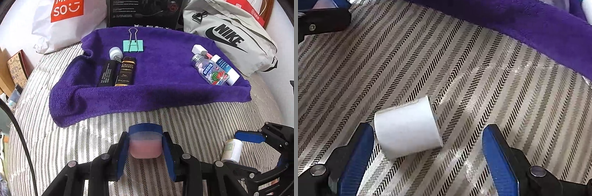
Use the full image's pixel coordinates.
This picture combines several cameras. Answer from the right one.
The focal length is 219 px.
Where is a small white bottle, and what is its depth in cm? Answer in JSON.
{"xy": [408, 132], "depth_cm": 10.5}
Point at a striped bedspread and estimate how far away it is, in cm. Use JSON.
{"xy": [424, 57], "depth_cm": 15.3}
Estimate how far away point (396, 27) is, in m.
0.170
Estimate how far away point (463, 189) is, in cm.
11.0
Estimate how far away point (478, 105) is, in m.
0.132
